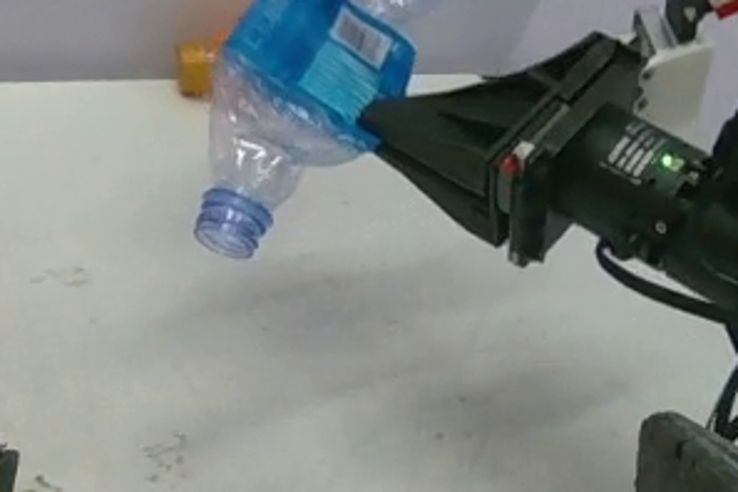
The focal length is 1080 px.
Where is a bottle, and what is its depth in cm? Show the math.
Location: (316, 55)
Endpoints: (225, 47), (357, 117)
Size in the image = sqrt((357 - 225)^2 + (117 - 47)^2) = 149 px
Actual size ≈ 7.0 cm
Depth = focal length * actual size / size in the image = 1080 * 7.0 / 149 = 50.7 cm
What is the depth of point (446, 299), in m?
0.750
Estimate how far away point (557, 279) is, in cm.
82.0
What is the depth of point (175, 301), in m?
0.654
